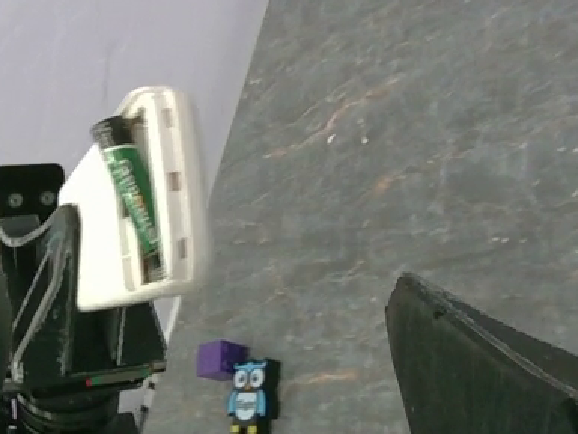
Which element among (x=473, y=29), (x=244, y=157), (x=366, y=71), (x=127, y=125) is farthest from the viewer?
(x=244, y=157)

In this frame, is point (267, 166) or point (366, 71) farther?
point (267, 166)

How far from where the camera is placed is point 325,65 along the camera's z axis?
2.324 ft

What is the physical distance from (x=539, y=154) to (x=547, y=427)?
439 mm

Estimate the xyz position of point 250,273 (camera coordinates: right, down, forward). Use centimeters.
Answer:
(-4.2, 6.0, 68.9)

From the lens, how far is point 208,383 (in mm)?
682

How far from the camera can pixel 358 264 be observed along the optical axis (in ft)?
1.913

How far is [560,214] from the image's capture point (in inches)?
18.35

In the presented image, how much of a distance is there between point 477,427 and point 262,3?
2.659 feet

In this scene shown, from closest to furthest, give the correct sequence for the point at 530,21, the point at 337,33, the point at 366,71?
the point at 530,21 < the point at 366,71 < the point at 337,33

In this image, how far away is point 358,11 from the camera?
2.287ft

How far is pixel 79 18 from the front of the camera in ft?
2.474

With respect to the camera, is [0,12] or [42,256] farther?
[0,12]

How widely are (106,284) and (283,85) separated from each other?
22.75 inches

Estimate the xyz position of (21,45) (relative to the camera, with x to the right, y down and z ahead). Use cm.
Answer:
(-30.6, -19.6, 71.1)

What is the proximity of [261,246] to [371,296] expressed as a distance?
16.7 centimetres

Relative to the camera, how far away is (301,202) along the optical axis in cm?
66.6

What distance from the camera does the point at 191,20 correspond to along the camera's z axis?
0.856 metres

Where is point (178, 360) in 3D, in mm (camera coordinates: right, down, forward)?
(-127, 164, 733)

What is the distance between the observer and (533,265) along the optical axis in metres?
0.468

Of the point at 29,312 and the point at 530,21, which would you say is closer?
the point at 29,312

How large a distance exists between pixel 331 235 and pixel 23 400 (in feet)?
1.188
